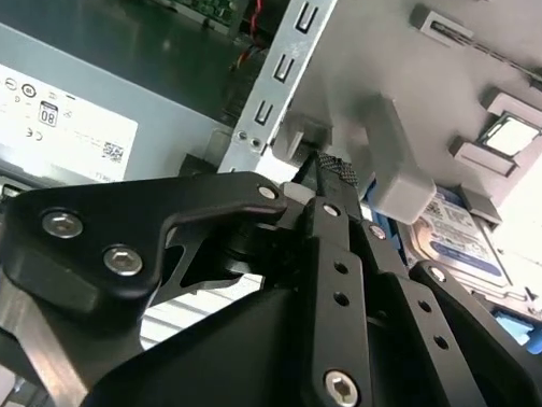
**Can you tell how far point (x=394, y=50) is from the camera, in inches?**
approximately 12.8 in

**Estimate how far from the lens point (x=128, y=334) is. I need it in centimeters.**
approximately 7.4 cm

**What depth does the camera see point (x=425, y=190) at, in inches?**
approximately 9.2 in

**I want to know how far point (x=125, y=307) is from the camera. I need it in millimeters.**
approximately 70 mm

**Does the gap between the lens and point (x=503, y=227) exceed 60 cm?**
no

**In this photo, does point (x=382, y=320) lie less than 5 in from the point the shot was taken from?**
yes

